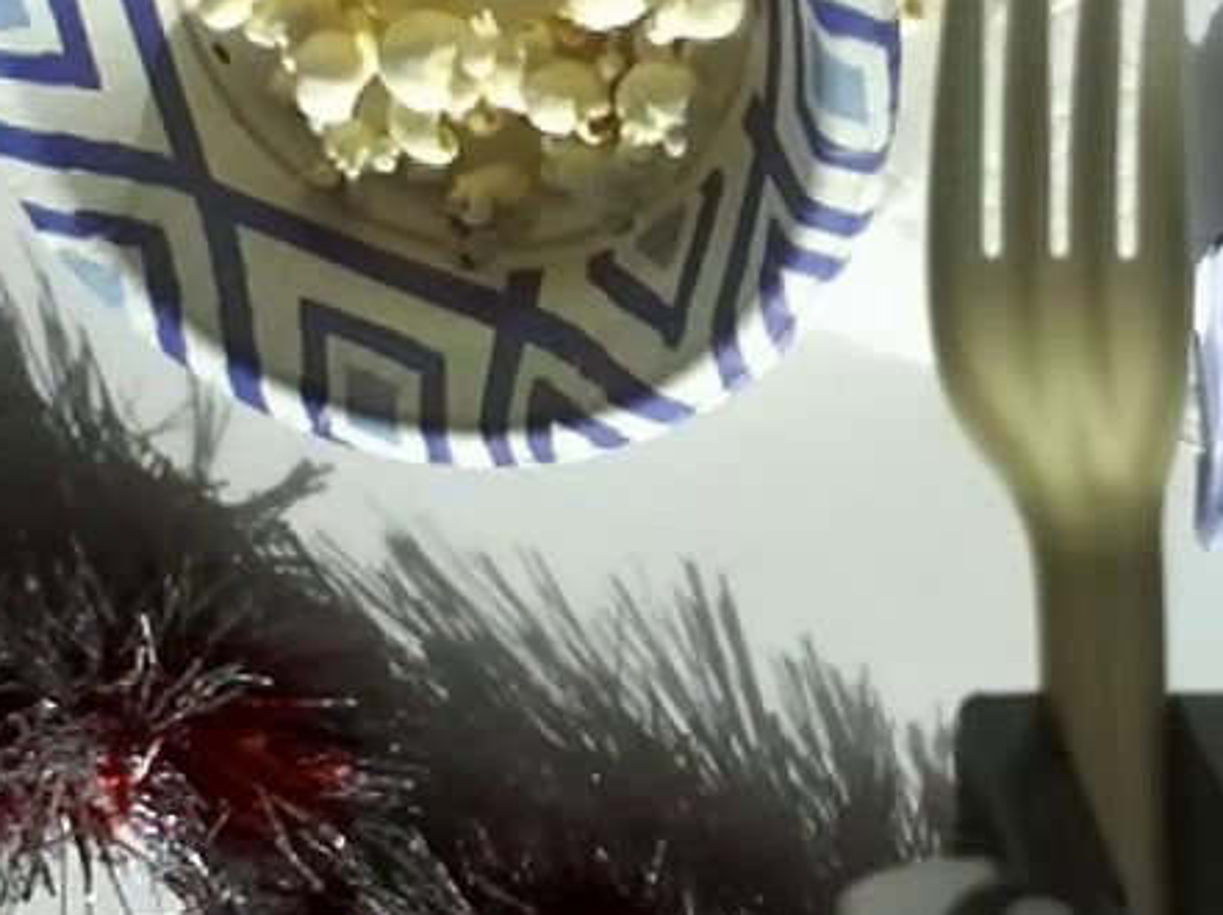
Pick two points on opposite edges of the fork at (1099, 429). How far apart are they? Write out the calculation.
True size ≈ 2.1 cm
Opposite edges: (963, 429), (1180, 429)
Size in the image = 1180 - 963 = 217 px
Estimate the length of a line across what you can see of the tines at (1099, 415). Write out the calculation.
True size ≈ 2.1 cm
Opposite edges: (955, 415), (1180, 415)
Size in the image = 1180 - 955 = 225 px
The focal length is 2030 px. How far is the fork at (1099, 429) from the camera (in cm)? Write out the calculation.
Distance = focal length × true size / size in the image = 2030 × 2.1 / 217 = 19.6 cm
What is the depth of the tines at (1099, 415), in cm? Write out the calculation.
Distance = focal length × true size / size in the image = 2030 × 2.1 / 225 = 18.9 cm
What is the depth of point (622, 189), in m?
0.346
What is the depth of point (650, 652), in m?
0.429
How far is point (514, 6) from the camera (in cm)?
33.7
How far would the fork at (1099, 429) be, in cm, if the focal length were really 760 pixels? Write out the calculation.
Distance = focal length × true size / size in the image = 760 × 2.1 / 217 = 7.4 cm
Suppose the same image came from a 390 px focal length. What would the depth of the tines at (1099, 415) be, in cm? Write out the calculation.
Distance = focal length × true size / size in the image = 390 × 2.1 / 225 = 3.6 cm
